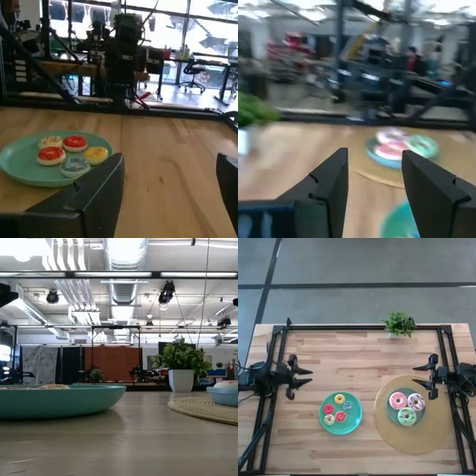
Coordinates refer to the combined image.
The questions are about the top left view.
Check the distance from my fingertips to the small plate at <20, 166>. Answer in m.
Estimated at 0.380 m.
